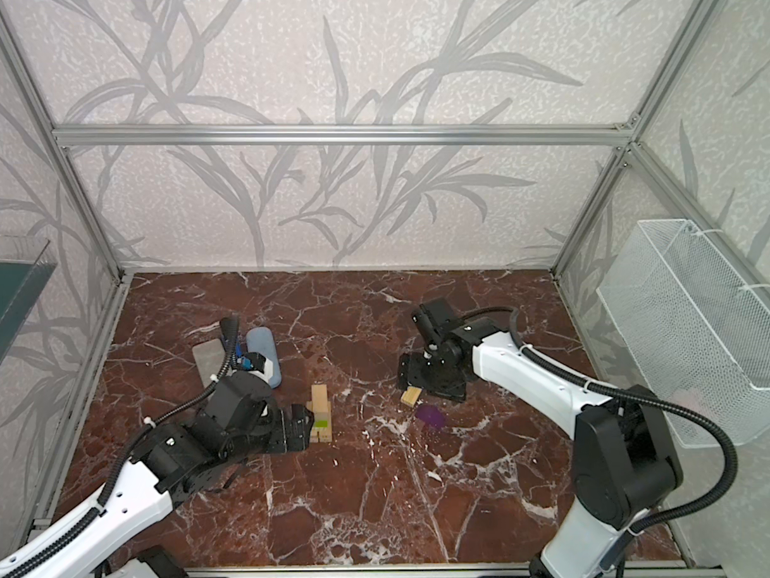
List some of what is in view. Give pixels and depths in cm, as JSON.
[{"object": "purple block", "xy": [431, 414], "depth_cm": 95.5}]
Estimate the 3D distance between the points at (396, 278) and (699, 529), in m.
0.78
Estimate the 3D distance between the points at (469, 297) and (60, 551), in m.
1.01
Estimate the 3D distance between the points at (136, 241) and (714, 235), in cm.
121.0
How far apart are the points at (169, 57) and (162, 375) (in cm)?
64.2
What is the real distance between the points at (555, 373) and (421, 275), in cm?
71.1
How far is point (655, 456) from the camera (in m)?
0.49
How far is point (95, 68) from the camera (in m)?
0.88
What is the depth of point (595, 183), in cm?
107.9
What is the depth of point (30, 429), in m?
0.93
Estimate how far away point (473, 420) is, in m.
0.97
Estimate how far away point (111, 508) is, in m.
0.47
